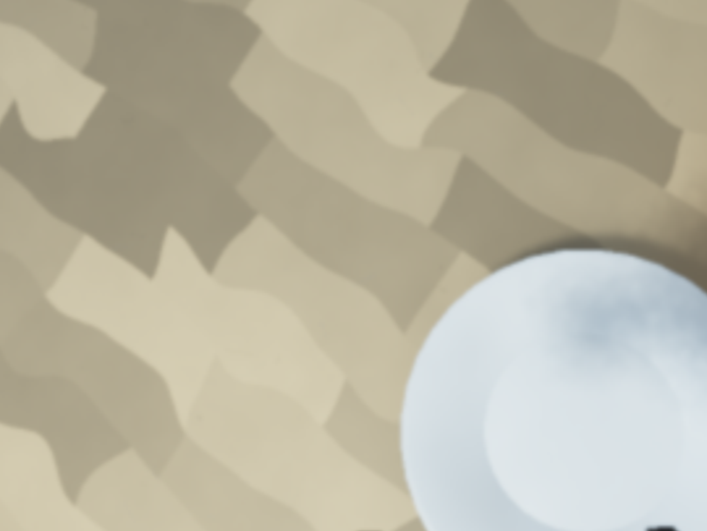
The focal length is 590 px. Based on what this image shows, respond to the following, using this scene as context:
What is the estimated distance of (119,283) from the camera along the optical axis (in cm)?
33.0

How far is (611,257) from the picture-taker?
8.19 inches

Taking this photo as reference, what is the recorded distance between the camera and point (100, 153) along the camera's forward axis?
1.132 feet

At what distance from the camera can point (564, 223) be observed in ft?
0.77

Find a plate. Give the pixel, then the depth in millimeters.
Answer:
(587,432), 214 millimeters

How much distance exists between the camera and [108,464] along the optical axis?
318 millimetres

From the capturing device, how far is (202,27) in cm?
32.8

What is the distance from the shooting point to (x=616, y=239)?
22.3 cm
